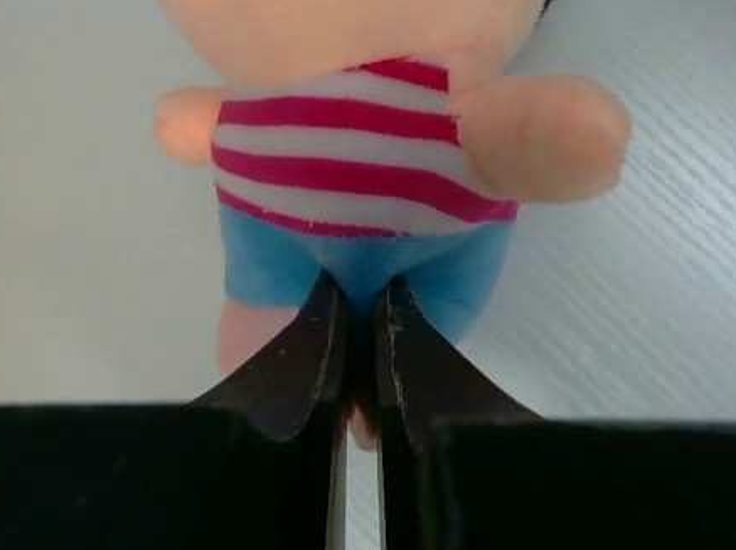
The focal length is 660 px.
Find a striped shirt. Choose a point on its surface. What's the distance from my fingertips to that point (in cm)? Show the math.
Where the fingertips would meet: pixel (365, 278), depth: about 14.9 cm
Striped shirt: pixel (346, 153), depth: about 12.3 cm
Ahead = object depth - fingertip depth = 12.3 - 14.9 = -2.6 cm
Right of the fingertips: about -0.3 cm
Down from the fingertips: about -2.7 cm
Total distance = sqrt(ahead^2 + right^2 + down^2) = sqrt((-2.6)^2 + (-0.3)^2 + (-2.7)^2) = 3.8 cm
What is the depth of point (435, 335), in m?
0.101
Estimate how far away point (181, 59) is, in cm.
25.8
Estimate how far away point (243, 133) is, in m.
0.134
